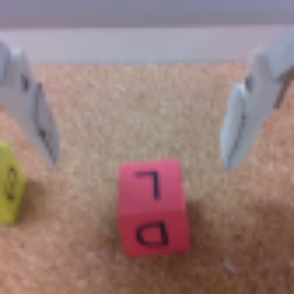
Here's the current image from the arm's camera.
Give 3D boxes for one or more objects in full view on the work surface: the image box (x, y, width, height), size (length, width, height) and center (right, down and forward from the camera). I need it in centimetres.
- red letter block: [119, 158, 70, 98]; [3.6, 3.3, 3.5]; [0.4, 3.3, 19.6] cm

